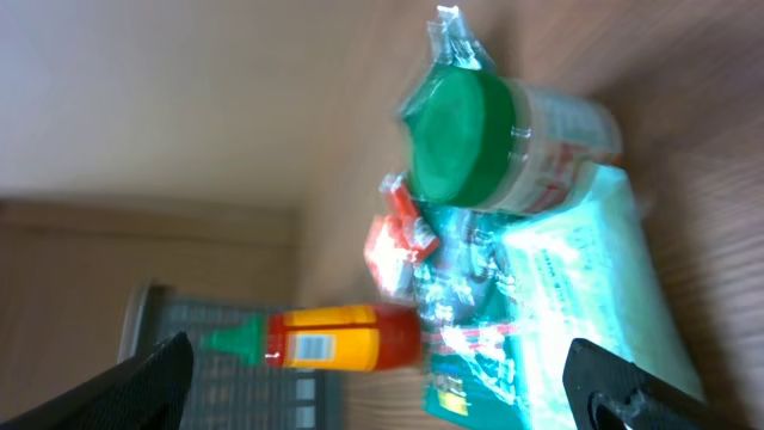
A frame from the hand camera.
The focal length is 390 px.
- Depth reading at the green lid located at (460, 129) in millimeters? Answer in JSON.
- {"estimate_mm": 175}
- Can you estimate how wide the jar located at (507, 135) actually is in millimeters? Answer in JSON.
- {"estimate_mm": 59}
- What's the overall length of the jar located at (507, 135) in millimeters? Answer in JSON.
- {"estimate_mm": 105}
- Depth reading at the printed barcode located at (314, 348) in millimeters? Answer in JSON.
- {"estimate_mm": 317}
